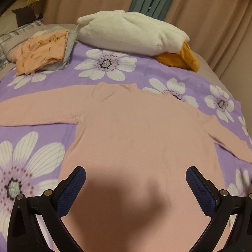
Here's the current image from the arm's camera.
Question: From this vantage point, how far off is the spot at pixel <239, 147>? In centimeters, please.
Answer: 28.7 cm

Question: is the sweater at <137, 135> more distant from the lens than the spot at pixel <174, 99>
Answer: no

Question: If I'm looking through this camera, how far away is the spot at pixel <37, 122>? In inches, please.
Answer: 8.7 in

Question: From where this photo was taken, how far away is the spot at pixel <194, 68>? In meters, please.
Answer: 0.463 m

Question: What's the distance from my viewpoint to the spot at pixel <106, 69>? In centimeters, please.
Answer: 40.9 cm

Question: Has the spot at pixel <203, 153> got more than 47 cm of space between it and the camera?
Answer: no

